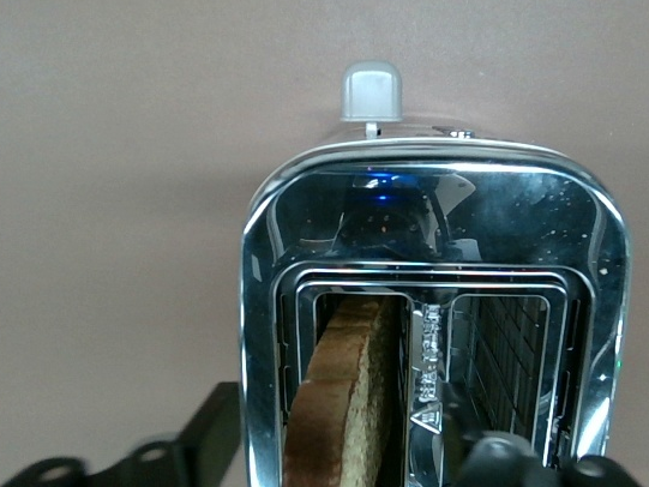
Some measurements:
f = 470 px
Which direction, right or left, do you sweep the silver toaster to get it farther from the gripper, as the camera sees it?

right

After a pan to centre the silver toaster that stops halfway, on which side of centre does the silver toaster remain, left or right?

right

